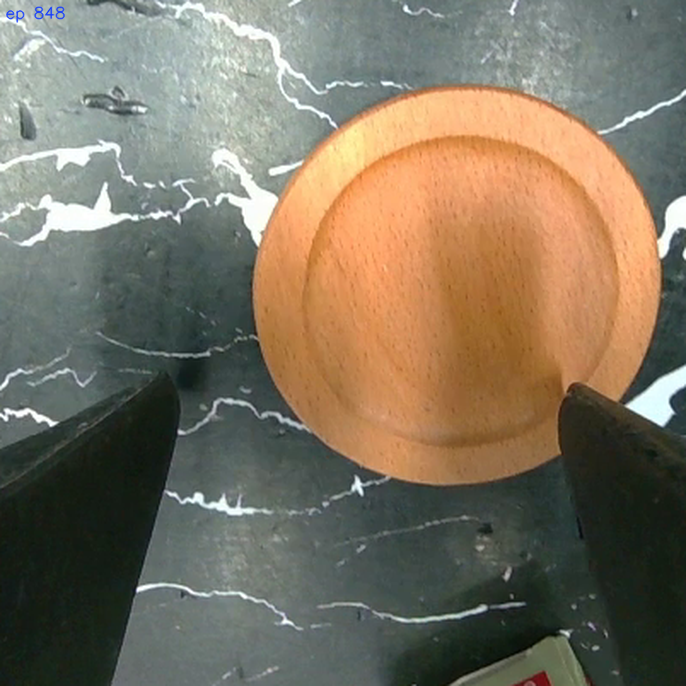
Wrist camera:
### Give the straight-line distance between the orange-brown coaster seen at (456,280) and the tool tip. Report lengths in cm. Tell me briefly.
About 3.2 cm from the orange-brown coaster seen at (456,280).

